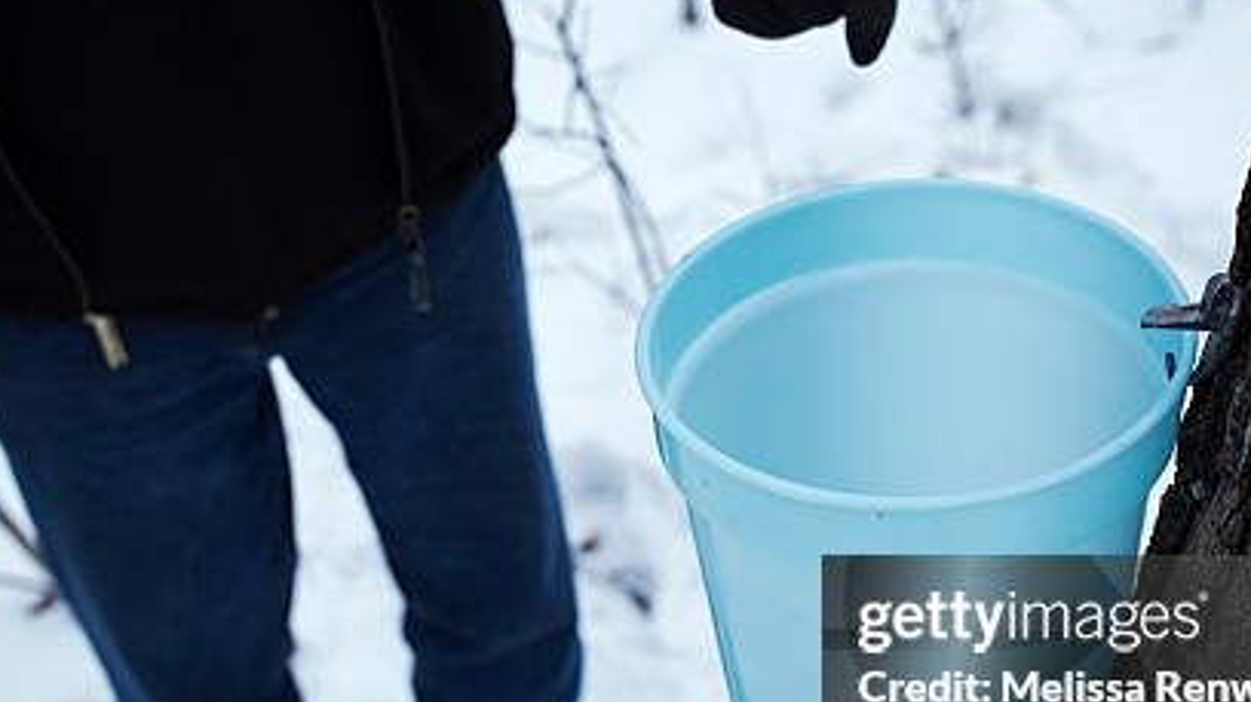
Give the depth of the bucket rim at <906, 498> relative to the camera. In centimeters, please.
Maybe 117.0 centimeters.
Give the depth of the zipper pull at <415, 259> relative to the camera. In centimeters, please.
Maybe 154.8 centimeters.
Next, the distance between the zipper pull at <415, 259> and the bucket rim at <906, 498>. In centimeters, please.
It comes to 51.2 centimeters.
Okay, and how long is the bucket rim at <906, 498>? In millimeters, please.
It measures roughly 305 millimeters.
